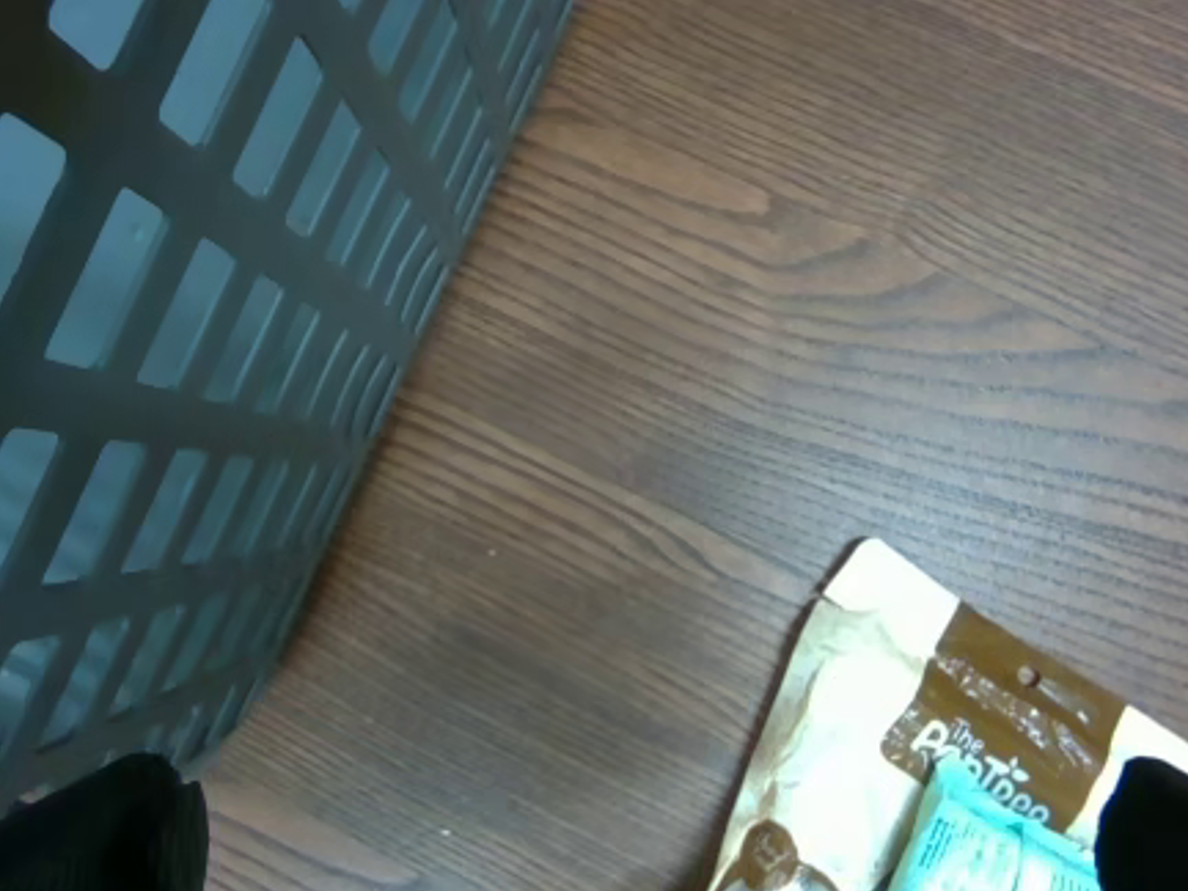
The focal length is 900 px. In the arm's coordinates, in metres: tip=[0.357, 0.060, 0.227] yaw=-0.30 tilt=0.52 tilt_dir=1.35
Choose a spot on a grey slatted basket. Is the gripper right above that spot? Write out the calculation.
Grey slatted basket: at (149, 391)
Where the gripper would land: (645, 626)
Offset right in the image: about -0.086 m
Offset up in the image: about 0.055 m
Image right, in the arm's axes = (cos(yaw), sin(yaw)) = (cos(-0.30), sin(-0.30)) = (0.955, -0.296)
Image up, in the arm's axes = (-sin(yaw), cos(yaw)) = (0.296, 0.955)
Move = offset right * image right + offset up * image up = -0.086 * (0.955, -0.296) + 0.055 * (0.296, 0.955) = (-0.066, 0.078) m
New position = tip + move = (0.357, 0.060) + (-0.066, 0.078) = (0.291, 0.138) m
Length of the move = sqrt((-0.066)^2 + 0.078^2) = 0.102 m
Lined up (within 0.02 m)? 0.102 >= 0.02, so no
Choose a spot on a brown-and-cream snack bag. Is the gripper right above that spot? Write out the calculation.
Brown-and-cream snack bag: at (919, 686)
Where the gripper would land: (645, 626)
Offset right in the image: about 0.096 m
Offset up in the image: about -0.019 m
Image right, in the arm's axes = (cos(yaw), sin(yaw)) = (cos(-0.30), sin(-0.30)) = (0.955, -0.296)
Image up, in the arm's axes = (-sin(yaw), cos(yaw)) = (0.296, 0.955)
Move = offset right * image right + offset up * image up = 0.096 * (0.955, -0.296) + (-0.019) * (0.296, 0.955) = (0.086, -0.047) m
New position = tip + move = (0.357, 0.060) + (0.086, -0.047) = (0.443, 0.013) m
Length of the move = sqrt(0.086^2 + (-0.047)^2) = 0.098 m
Lined up (within 0.02 m)? 0.098 >= 0.02, so no
